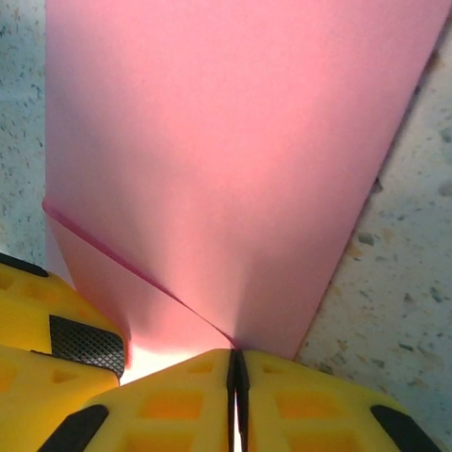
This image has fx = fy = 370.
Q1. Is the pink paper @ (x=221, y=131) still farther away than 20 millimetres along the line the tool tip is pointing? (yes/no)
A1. No

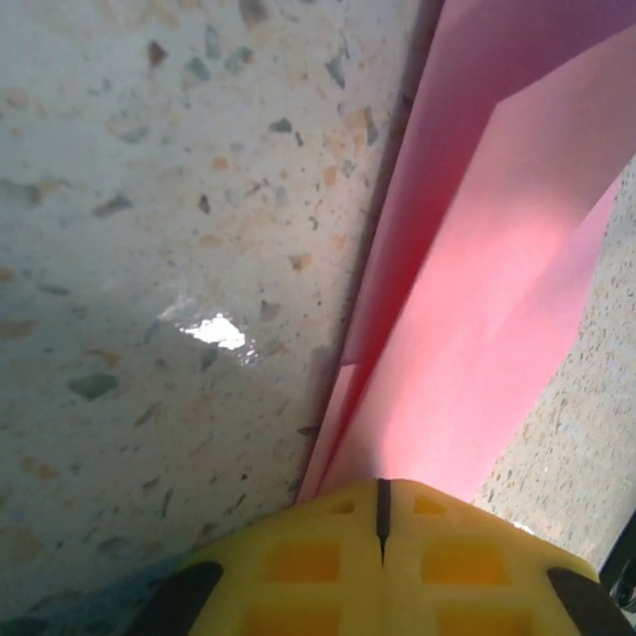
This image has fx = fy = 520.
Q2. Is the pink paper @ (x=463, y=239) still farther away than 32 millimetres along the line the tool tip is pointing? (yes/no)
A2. No

